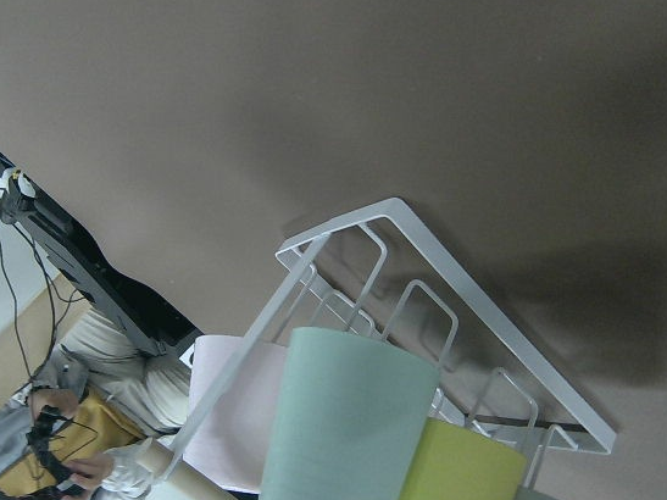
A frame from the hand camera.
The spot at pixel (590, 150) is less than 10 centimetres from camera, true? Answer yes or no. No
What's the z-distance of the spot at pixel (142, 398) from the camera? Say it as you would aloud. One hundred fifty-seven centimetres
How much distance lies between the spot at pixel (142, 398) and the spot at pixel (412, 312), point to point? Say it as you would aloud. One hundred thirty-seven centimetres
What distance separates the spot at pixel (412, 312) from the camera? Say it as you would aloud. Thirty-nine centimetres
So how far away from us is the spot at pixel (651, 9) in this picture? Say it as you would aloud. Eighteen centimetres
